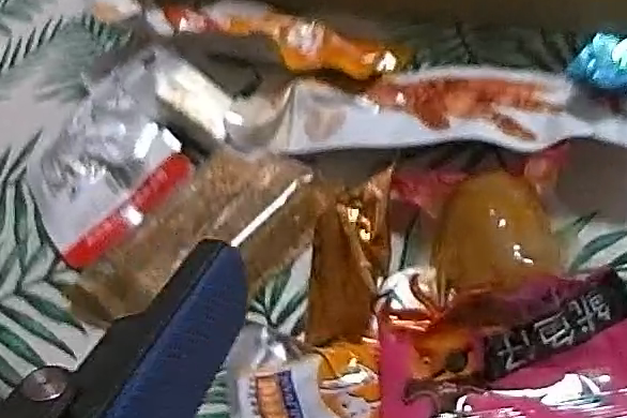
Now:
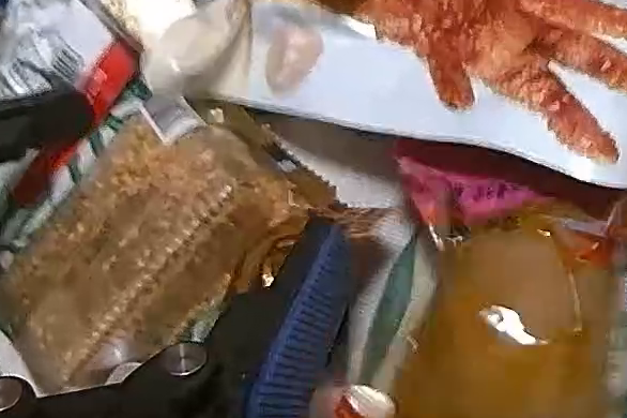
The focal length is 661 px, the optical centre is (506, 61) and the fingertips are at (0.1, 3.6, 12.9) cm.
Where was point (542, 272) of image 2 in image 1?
[513, 187]
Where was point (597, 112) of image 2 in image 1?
[521, 122]
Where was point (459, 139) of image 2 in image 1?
[446, 140]
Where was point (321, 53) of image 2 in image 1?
[344, 118]
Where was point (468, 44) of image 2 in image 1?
[439, 104]
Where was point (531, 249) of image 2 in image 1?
[504, 179]
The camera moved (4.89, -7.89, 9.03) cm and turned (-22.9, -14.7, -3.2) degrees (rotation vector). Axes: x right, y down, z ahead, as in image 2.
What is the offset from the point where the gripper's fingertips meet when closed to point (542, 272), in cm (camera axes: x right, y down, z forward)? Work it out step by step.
Same point in image 1: (513, 187)
Lens distortion: small
Without the rotation = (513, 187) rotated by (22.9, 14.7, 3.2) degrees = (690, -77)
Shift in y = -77 - 272 = -349 px
Pixels from centre = -77 - 61 = -138 px
Depth = (focal length * move down - pixels from centre * move ahead) / shift = (661 * (-7.89) - (-138) * 9.03) / (-349) = (-5215.29 - (-1246.14)) / (-349) = -3969.15 / (-349) = 11.4 cm
Right of the camera ≈ 0.6 cm
Down from the camera ≈ 3.8 cm
Offset = (right, down, depth) - fingertips = (0.6, 3.8, 11.4) - (0.1, 3.6, 12.9) = (0.5, 0.2, -1.5) cm
Between the fingers? yes
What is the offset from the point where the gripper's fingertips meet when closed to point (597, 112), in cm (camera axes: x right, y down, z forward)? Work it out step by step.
Same point in image 1: (521, 122)
Lens distortion: small
Without the rotation = (521, 122) rotated by (22.9, 14.7, 3.2) degrees = (707, -148)
Shift in y = -148 - 112 = -260 px
Pixels from centre = -148 - 61 = -209 px
Depth = (focal length * move down - pixels from centre * move ahead) / shift = (661 * (-7.89) - (-209) * 9.03) / (-260) = (-5215.29 - (-1887.27)) / (-260) = -3328.02 / (-260) = 12.8 cm
Right of the camera = (x - centre x) * depth / focal length = (597 - 506) * 12.8 / 661 = 1.8 cm
Down from the camera = (y - centre y) * depth / focal length = (112 - 61) * 12.8 / 661 = 1.0 cm
Offset = (right, down, depth) - fingertips = (1.8, 1.0, 12.8) - (0.1, 3.6, 12.9) = (1.7, -2.6, -0.1) cm
Between the fingers? no
